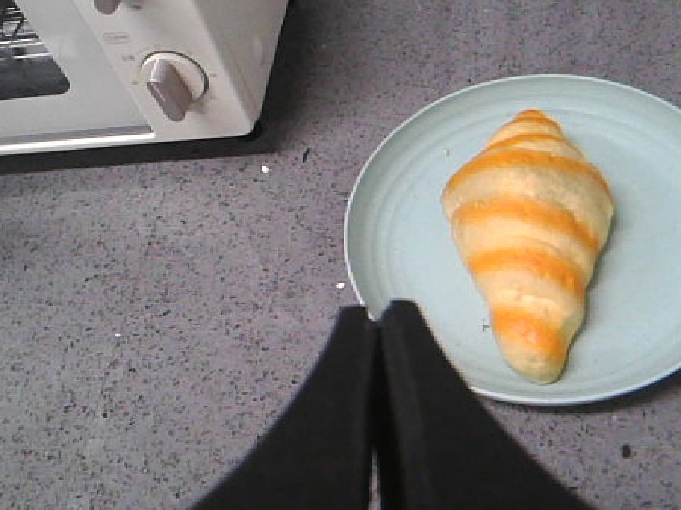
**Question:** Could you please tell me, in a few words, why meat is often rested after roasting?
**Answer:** To help it stay juicy

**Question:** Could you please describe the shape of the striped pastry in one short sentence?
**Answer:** It is an elongated, ridged shape that is wide in the middle and narrows toward both ends.

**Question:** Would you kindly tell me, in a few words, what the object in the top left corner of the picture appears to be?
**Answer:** A white toaster oven

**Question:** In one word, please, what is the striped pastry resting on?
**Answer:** Plate

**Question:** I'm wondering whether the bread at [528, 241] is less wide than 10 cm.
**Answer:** Yes.

